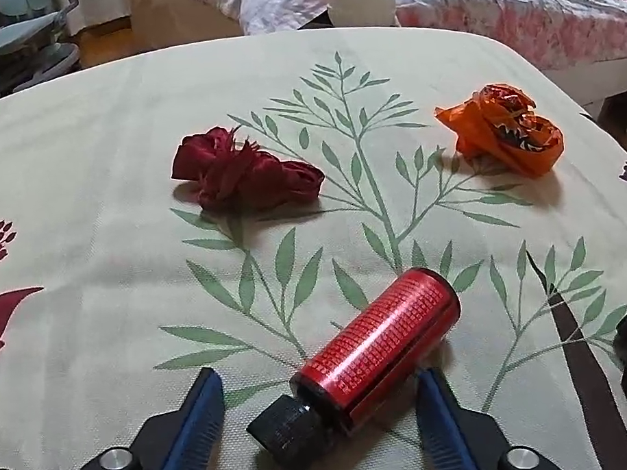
If the orange wrapper and the red bottle at column 348, row 379 were swept leftward together in the camera's view, which of the orange wrapper or the red bottle at column 348, row 379 would be at the back, liable to be bumped from behind?
A) the orange wrapper B) the red bottle
Answer:
A
Stretching a string straight from the camera to each, which of the orange wrapper or the red bottle at column 348, row 379 needs less string?
A) the red bottle B) the orange wrapper
Answer:
A
Counting pixel rows from the top of the image, which of the orange wrapper or the red bottle at column 348, row 379 has the lower row index?
A) the red bottle B) the orange wrapper
Answer:
B
If things can only be pushed leftward in the camera's view, which of the orange wrapper or the red bottle at column 348, row 379 should be pushed to widen the gap between them?
A) the red bottle B) the orange wrapper
Answer:
A
If a loop walks image rows from top to bottom, which of the orange wrapper or the red bottle at column 348, row 379 does it hit first?
A) the red bottle B) the orange wrapper
Answer:
B
Moving the flower-print bed cover at column 36, row 295 away from the photo's centre by pulling: which side is the puller on, right or left?
A) right B) left
Answer:
B
